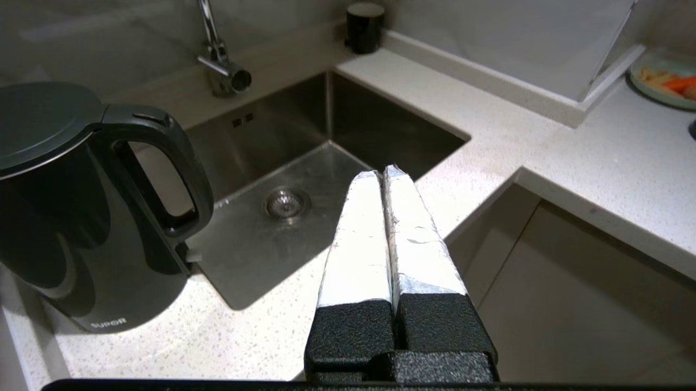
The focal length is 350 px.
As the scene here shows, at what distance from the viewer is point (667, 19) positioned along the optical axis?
0.811 m

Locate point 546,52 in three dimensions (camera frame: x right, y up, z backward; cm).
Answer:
(36.4, 27.4, -65.3)

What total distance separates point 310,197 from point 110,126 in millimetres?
557

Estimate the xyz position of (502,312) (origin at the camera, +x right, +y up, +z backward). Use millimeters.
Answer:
(379, -282, -881)

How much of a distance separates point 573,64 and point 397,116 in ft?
1.087

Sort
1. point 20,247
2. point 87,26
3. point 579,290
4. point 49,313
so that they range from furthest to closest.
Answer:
point 579,290
point 87,26
point 49,313
point 20,247

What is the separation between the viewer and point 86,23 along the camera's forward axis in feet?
1.747

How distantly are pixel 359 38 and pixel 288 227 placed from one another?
47.3cm

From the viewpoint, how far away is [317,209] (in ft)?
2.611

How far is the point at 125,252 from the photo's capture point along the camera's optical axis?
1.085 ft

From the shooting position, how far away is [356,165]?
0.886 meters

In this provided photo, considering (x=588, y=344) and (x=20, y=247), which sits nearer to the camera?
(x=20, y=247)

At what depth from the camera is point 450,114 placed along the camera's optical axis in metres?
0.709

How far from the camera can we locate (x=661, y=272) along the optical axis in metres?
0.538

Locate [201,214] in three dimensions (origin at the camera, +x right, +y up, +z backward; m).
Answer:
(-0.155, -0.015, -0.366)

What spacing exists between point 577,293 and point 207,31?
848 millimetres

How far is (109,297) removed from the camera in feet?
1.133

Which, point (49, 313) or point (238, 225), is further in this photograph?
point (238, 225)

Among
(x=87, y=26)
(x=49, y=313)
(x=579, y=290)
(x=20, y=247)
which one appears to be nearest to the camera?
(x=20, y=247)

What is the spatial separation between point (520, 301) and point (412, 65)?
1.993ft

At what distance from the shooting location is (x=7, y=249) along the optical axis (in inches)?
10.45

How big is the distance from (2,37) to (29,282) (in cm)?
39.2

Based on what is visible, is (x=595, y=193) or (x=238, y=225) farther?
(x=238, y=225)
